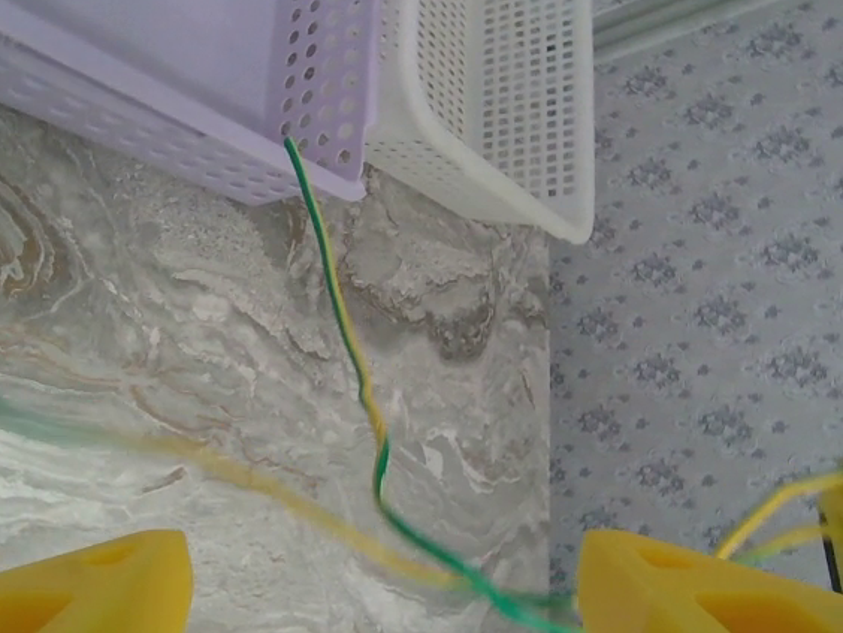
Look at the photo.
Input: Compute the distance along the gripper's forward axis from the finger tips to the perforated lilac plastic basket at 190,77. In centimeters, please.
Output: 27.2
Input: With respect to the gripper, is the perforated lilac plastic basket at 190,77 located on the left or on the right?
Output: left
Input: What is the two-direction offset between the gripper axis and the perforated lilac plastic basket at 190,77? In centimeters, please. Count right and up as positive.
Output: [-10.3, 6.4]
